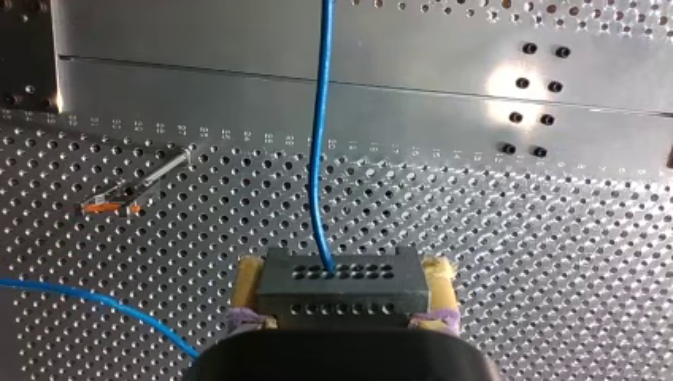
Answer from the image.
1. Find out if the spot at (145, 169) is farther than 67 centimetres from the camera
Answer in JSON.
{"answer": false}
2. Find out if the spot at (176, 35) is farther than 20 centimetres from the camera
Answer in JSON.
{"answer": true}
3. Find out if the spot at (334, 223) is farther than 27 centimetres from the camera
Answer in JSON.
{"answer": true}
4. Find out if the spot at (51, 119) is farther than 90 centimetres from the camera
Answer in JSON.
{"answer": false}
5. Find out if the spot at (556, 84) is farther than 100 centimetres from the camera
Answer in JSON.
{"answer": false}
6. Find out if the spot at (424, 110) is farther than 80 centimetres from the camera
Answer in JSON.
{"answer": false}
